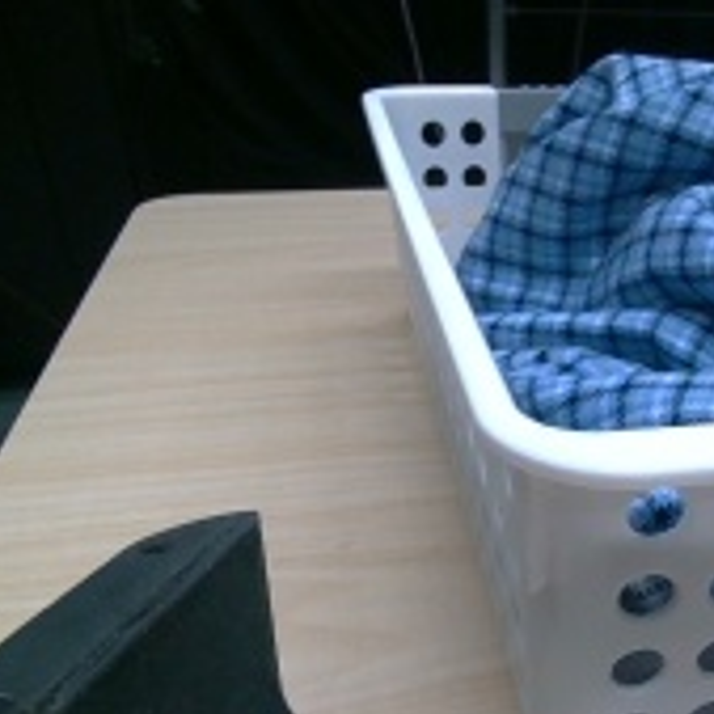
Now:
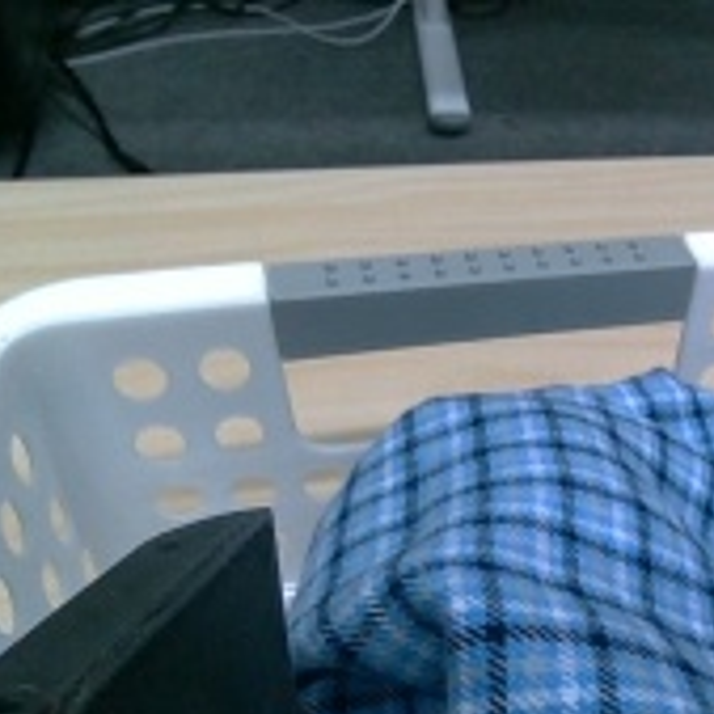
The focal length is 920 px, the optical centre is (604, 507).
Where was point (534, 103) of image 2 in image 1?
hidden
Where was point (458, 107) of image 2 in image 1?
hidden
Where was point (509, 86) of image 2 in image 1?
hidden
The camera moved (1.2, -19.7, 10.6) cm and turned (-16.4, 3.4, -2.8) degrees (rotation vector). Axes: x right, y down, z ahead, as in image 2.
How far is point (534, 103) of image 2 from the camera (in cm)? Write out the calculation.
Match in image 1: hidden, so can't triangulate
Estimated depth ≈ 168.7 cm
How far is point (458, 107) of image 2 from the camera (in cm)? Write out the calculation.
Match in image 1: hidden, so can't triangulate
Estimated depth ≈ 157.0 cm
